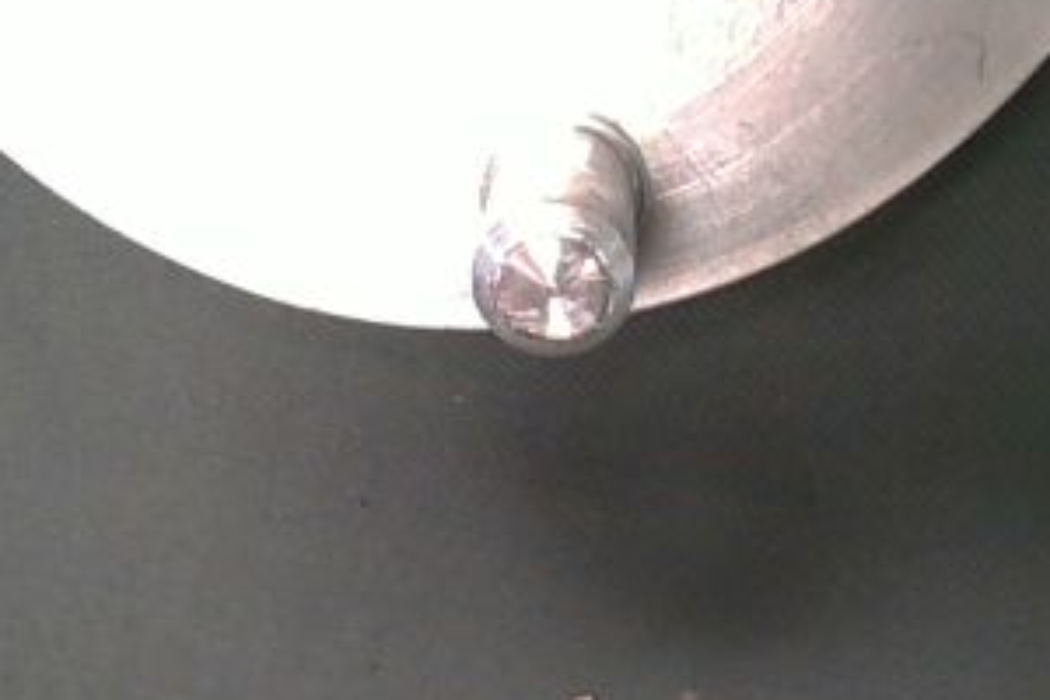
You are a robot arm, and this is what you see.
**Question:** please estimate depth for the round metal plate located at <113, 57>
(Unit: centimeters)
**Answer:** About 12 cm from the camera.

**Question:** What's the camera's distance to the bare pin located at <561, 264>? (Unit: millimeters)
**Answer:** Around 114 mm.

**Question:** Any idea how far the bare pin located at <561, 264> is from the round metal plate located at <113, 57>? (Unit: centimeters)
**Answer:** My estimate is 5 cm.

